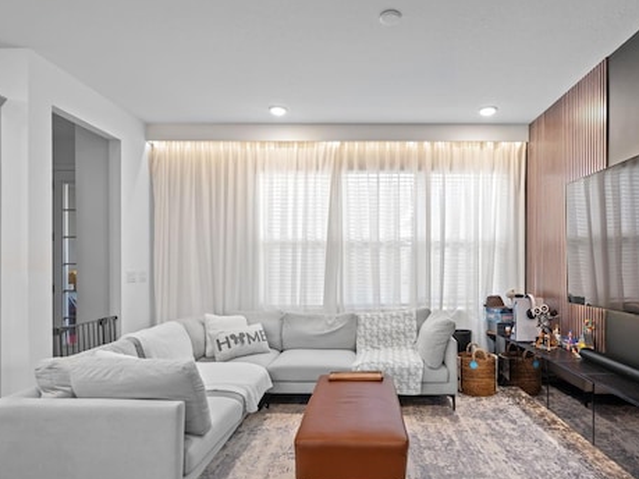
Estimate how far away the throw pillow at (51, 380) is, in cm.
217.2
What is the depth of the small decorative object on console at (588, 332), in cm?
346.8
